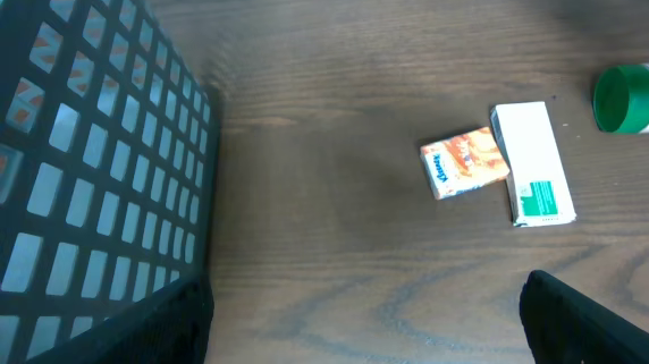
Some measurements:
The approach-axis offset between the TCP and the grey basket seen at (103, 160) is 13.5 cm.
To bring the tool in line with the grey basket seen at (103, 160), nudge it left.
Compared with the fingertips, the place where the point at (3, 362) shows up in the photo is lower.
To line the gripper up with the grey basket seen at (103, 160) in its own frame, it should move 16.4 cm left and 2.9 cm down.
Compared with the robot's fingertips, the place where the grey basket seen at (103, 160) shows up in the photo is higher.
